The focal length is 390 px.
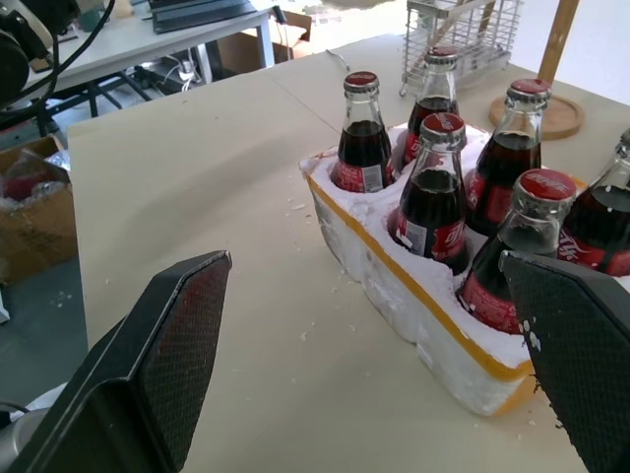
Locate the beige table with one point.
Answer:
(217, 186)

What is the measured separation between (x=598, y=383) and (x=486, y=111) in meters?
0.64

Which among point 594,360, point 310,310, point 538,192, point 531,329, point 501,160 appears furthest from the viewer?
point 310,310

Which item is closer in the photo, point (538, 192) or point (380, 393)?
point (538, 192)

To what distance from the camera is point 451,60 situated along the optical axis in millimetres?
330

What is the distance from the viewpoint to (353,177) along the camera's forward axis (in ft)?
1.13

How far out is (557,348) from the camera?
0.08 meters

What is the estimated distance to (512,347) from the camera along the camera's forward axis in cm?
22.4

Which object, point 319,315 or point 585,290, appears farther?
point 319,315

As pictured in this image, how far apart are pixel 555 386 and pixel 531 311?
0.02 metres

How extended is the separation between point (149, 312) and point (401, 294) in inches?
9.73

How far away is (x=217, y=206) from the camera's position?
51.9 cm

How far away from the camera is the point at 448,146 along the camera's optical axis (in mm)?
246

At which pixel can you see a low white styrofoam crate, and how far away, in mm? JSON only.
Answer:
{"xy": [412, 296], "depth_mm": 276}

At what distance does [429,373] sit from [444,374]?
0.110 ft

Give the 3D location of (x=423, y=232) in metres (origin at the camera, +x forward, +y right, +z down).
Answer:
(0.281, 0.082, -0.003)

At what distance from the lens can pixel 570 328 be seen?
0.07 m

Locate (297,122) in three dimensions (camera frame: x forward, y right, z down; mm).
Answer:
(645, -22, -190)

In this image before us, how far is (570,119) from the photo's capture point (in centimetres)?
56.5
